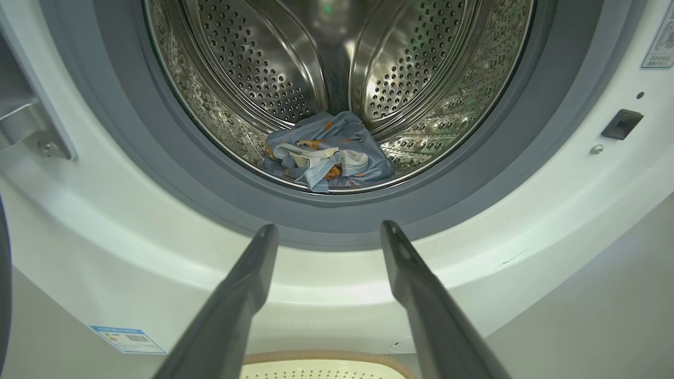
the blue label sticker seen at (126, 340) range from camera (cm) = 34.4
relative depth the point at (286, 331) wrt the point at (526, 40) (cm) = 15.3
true distance the blue label sticker seen at (126, 340) to the point at (288, 22) (cm) = 51.4
measured distance the drum seen at (331, 152) to the point at (526, 40) (cm) = 20.8
the drum seen at (331, 152) distance to camera (cm) = 31.6
the point at (203, 262) camera depth (cm) = 23.9
the point at (562, 109) depth (from camera) (cm) = 15.5
the point at (288, 22) depth estimate (cm) = 39.0
